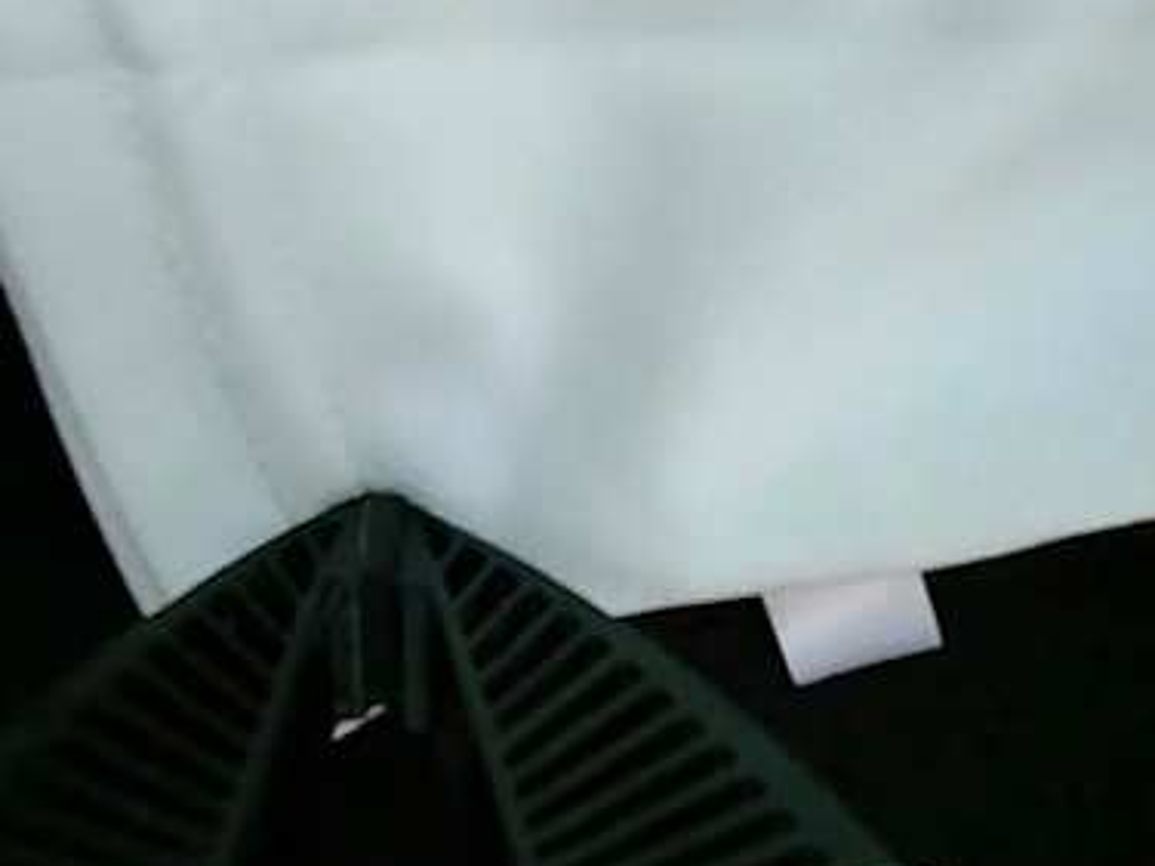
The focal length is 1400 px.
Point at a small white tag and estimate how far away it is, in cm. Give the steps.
Position in the image: (851, 627)
Opposite edges: (778, 642), (929, 599)
Size in the image = sqrt((929 - 778)**2 + (642 - 599)**2) = 157 px
Physical size ~ 1.7 cm
Distance from the camera = focal length * physical size / size in the image = 1400 * 1.7 / 157 = 15.2 cm
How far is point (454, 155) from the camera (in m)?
0.143
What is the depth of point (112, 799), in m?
0.095
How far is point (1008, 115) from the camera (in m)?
0.148
